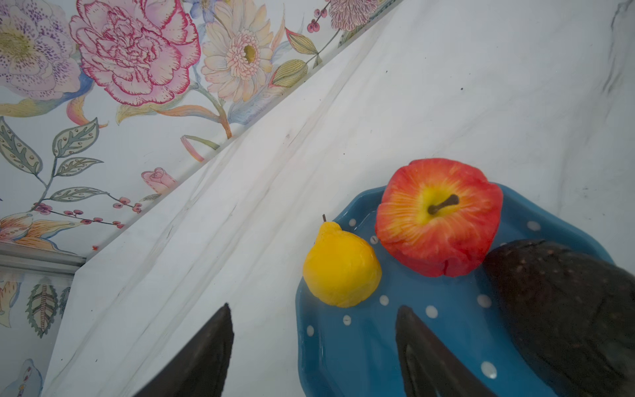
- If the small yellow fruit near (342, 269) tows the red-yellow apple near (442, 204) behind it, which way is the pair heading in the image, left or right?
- Left.
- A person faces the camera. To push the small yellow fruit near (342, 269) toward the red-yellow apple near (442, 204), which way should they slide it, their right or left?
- Left.
